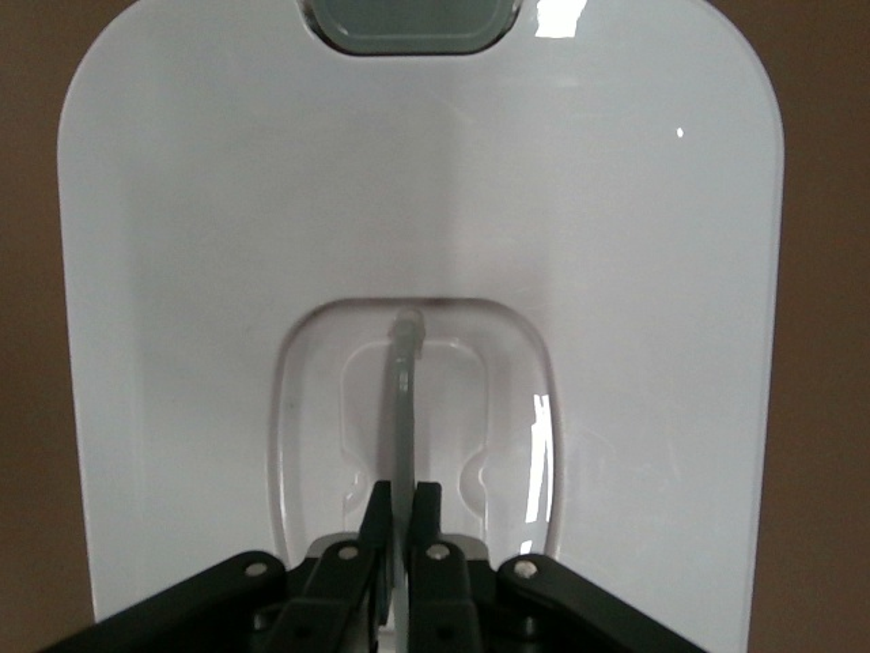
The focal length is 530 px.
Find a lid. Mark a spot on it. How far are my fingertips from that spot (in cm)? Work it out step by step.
Where the fingertips would meet: at (406, 531), depth ≈ 16.4 cm
Lid: at (205, 272), depth ≈ 17.4 cm
Ahead = object depth - fingertip depth = 17.4 - 16.4 = 1.0 cm
Right of the fingertips ≈ -6.7 cm
Down from the fingertips ≈ -8.2 cm
Straight-line distance = sqrt(ahead^2 + right^2 + down^2) = sqrt(1.0^2 + (-6.7)^2 + (-8.2)^2) = 10.6 cm
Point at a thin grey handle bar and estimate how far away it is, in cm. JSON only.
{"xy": [405, 382], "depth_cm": 17.2}
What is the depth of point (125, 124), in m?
0.166
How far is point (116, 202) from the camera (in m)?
0.170
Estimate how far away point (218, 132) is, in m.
0.166
